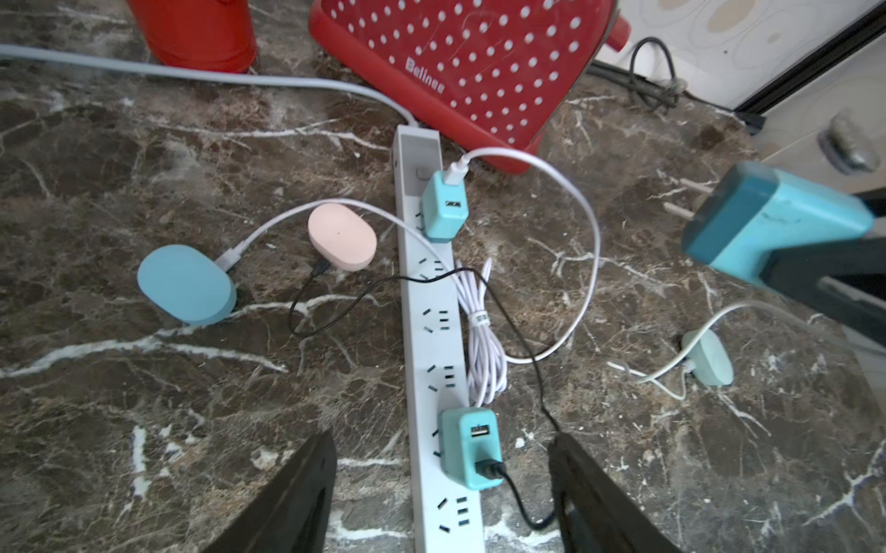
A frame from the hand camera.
Input: What distance along the pointing axis separates the jaws from the pink case at (342, 236)? Tell me briefly.
Output: 18.0 centimetres along the approach axis.
Input: Quick one: lateral offset from the jaws to the pink case at (342, 236)? Tell me briefly.
Output: For the pink case at (342, 236): 8.0 centimetres left.
Input: Operator check: the blue earbud case at (187, 285) left or right of TCP? Answer in a sentence.
Output: For the blue earbud case at (187, 285), it's left.
Input: Robot, how far forward along the gripper's pointing direction is the blue earbud case at (187, 285) from your fingertips? Tell me briefly.
Output: The blue earbud case at (187, 285): 12.4 centimetres.
